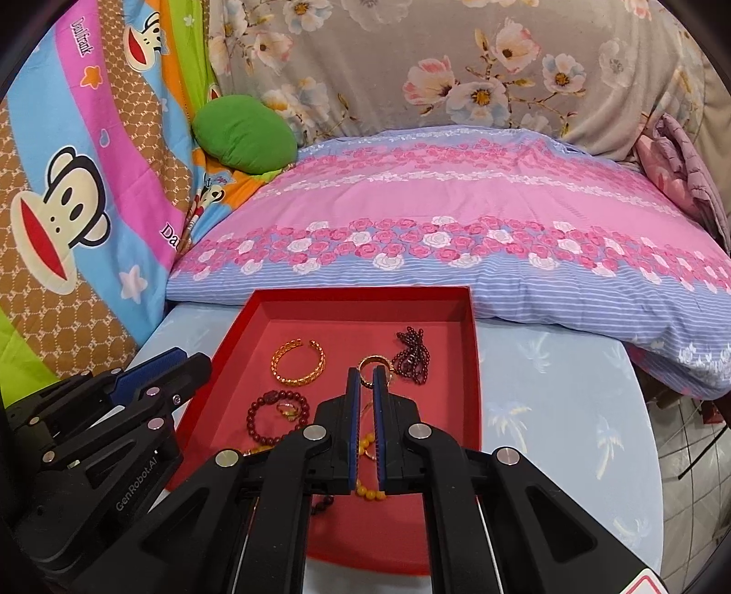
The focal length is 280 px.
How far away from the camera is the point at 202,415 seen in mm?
223

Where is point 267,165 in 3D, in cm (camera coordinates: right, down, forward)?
(-28.8, -41.0, 70.7)

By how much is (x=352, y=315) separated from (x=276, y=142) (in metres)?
0.69

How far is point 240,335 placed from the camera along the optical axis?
289 millimetres

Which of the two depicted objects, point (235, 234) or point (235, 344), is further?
point (235, 234)

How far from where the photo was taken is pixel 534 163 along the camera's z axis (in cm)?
56.2

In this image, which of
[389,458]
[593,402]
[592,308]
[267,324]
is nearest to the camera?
[389,458]

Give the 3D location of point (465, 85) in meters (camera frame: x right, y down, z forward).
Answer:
(0.318, -0.720, 0.667)

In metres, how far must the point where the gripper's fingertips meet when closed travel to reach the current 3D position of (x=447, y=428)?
0.12

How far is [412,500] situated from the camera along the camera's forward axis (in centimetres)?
17.3

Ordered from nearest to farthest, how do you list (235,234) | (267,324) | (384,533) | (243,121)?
(384,533), (267,324), (235,234), (243,121)

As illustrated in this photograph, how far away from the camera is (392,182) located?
0.53 metres

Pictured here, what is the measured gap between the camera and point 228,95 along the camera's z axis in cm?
66.4

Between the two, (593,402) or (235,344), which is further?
(235,344)

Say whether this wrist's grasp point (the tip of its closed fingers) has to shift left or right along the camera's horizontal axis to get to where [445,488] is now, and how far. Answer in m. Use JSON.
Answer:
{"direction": "right", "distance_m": 0.017}

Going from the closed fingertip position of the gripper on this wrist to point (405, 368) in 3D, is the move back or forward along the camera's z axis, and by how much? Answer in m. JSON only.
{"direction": "forward", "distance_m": 0.132}

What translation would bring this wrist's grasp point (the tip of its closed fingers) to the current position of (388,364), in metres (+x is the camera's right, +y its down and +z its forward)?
(0.019, 0.018, 0.140)

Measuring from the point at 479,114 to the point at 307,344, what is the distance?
36.98 inches

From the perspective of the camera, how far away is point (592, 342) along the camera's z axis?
0.763ft

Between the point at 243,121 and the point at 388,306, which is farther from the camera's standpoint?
the point at 243,121

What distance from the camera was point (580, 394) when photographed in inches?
7.82

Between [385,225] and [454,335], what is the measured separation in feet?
0.68

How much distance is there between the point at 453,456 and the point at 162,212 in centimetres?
58.7

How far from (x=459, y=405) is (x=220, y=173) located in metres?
0.78

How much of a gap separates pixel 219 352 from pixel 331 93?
3.079 ft

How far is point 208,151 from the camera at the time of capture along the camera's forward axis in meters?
0.61

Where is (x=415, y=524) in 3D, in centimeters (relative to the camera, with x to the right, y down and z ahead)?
(3.5, 15.7, 15.8)
